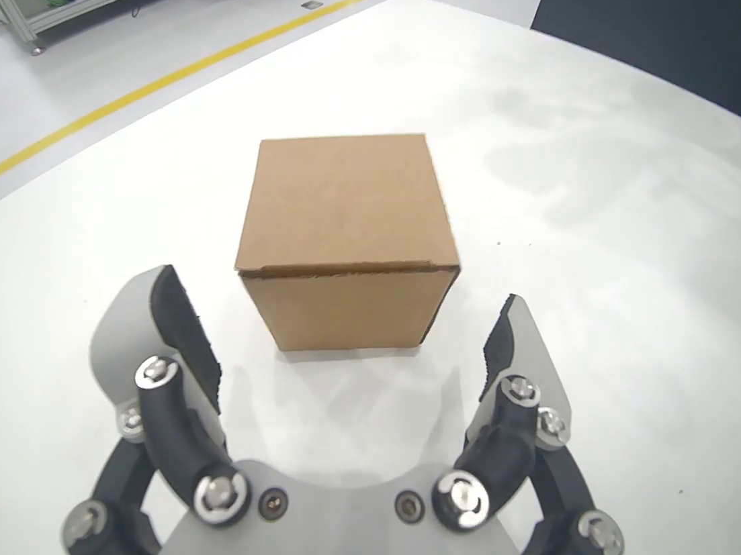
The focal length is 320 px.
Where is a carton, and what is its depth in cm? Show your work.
Pixel: (348, 245)
Endpoints: (239, 246), (454, 239)
Apparent size = √((454 - 239)² + (246 - 239)²) = 215 px
Actual size ≈ 8.2 cm
Distance = focal length × actual size / apparent size = 320 × 8.2 / 215 = 12.2 cm
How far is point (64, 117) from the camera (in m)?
1.440
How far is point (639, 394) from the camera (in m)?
0.166
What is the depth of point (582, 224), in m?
0.229
